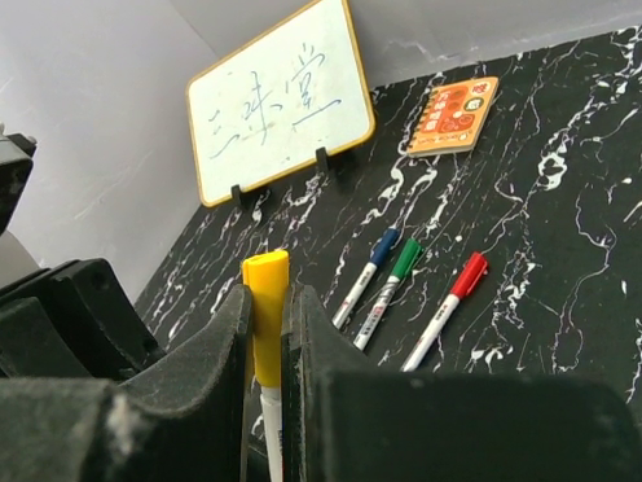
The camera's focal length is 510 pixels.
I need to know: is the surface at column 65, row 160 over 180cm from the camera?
no

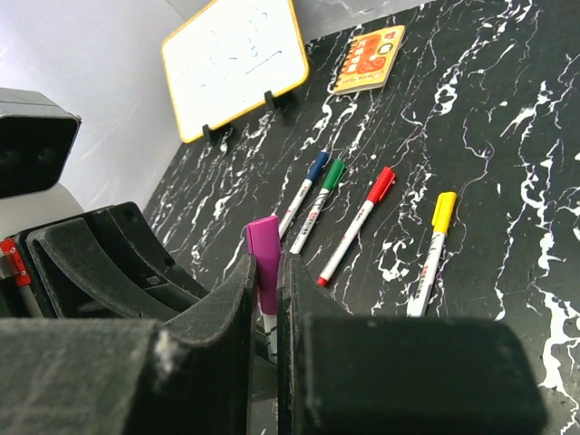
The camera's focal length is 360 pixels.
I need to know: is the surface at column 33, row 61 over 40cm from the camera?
yes

